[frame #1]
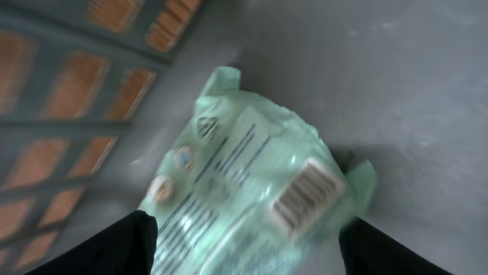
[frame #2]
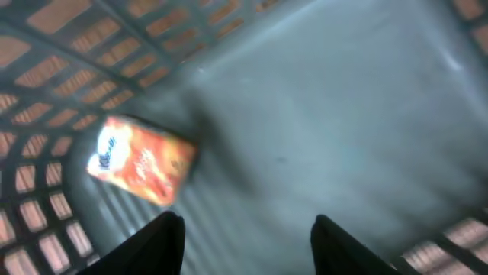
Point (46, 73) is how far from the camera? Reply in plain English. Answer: Around 144 millimetres.
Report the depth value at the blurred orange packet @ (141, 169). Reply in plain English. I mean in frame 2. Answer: 194 millimetres, roughly.
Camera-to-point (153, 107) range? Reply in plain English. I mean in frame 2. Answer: Maybe 222 millimetres.
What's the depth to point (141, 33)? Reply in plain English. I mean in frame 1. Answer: Maybe 98 millimetres.
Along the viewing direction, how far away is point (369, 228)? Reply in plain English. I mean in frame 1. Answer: Depth: 79 millimetres.
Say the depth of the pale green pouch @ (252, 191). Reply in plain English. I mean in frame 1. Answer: It's roughly 95 millimetres from the lens.
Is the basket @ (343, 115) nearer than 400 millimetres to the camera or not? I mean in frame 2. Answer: yes
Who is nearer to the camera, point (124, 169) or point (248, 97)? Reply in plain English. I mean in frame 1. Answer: Going with point (248, 97).
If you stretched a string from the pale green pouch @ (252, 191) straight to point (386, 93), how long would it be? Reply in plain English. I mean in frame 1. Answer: They're about 66 millimetres apart.
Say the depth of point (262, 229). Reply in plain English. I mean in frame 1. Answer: Estimated at 94 millimetres.
